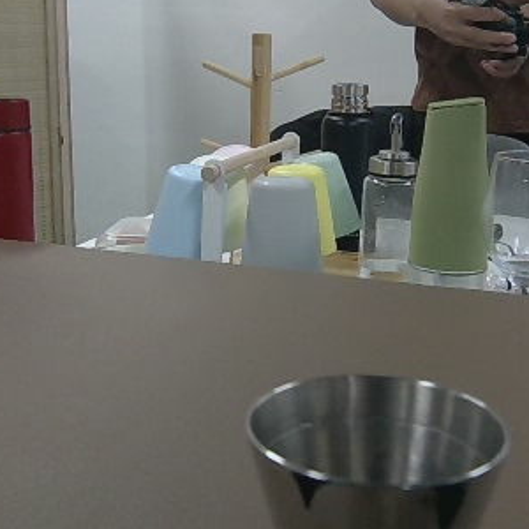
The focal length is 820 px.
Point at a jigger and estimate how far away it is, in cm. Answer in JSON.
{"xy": [378, 464], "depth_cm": 17.1}
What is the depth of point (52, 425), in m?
0.392
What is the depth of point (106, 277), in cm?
62.3
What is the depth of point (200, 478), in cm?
34.7
